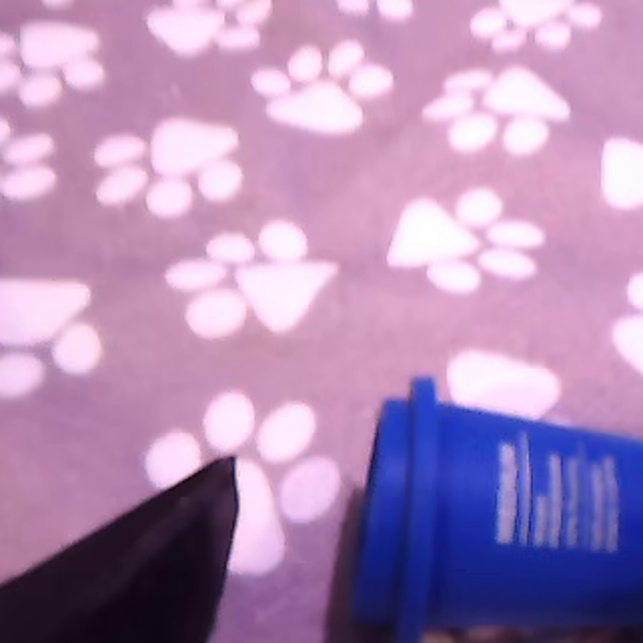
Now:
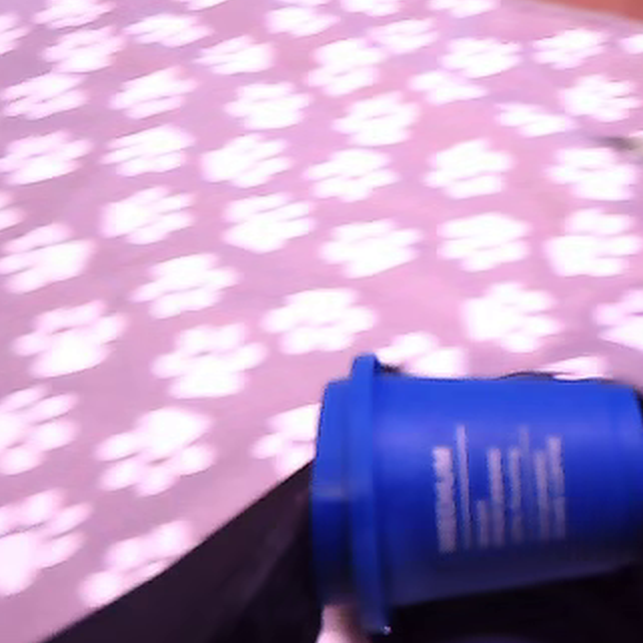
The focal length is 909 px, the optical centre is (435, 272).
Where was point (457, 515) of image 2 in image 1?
moved
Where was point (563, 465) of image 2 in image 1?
moved
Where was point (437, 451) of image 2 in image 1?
moved
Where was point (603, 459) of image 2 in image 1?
moved
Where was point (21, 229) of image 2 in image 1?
out of view
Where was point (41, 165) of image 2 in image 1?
out of view
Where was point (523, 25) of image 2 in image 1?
out of view
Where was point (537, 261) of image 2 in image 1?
out of view
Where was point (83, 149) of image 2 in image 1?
out of view
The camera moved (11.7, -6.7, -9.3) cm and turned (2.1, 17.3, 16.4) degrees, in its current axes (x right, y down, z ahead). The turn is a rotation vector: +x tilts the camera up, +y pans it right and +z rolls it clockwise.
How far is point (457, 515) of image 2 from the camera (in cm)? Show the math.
Match in image 1: it moved, so can't triangulate
Estimated depth ≈ 10.9 cm
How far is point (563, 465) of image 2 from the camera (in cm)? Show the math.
Match in image 1: it moved, so can't triangulate
Estimated depth ≈ 11.3 cm
